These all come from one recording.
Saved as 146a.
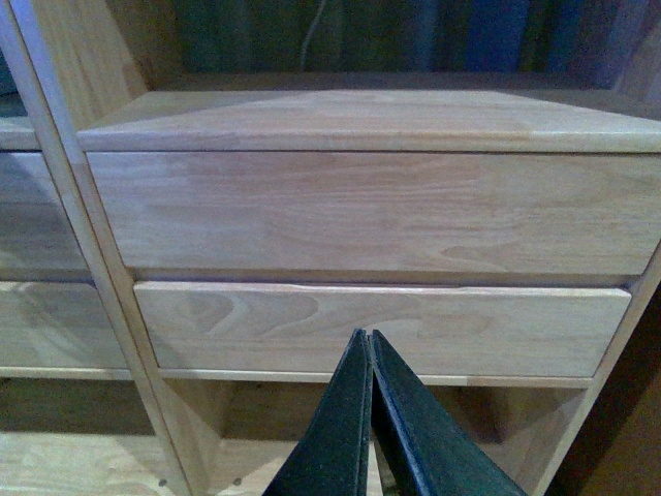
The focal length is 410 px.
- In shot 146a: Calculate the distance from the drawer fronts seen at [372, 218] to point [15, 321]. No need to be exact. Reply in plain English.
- distance from the drawer fronts seen at [372, 218] to point [15, 321] is roughly 0.46 m
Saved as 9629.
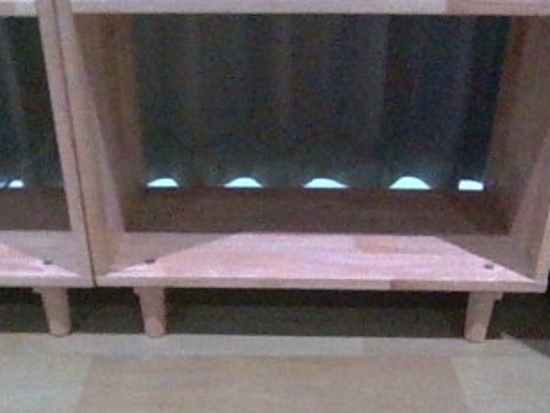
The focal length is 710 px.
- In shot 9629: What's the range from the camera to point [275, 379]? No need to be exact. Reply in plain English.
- The distance between the lens and point [275, 379] is 0.91 m.
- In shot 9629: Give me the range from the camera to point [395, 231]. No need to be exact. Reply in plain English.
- The depth of point [395, 231] is 1.04 m.
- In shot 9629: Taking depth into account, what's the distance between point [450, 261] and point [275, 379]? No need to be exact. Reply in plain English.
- Point [450, 261] and point [275, 379] sit about 0.29 m from each other.
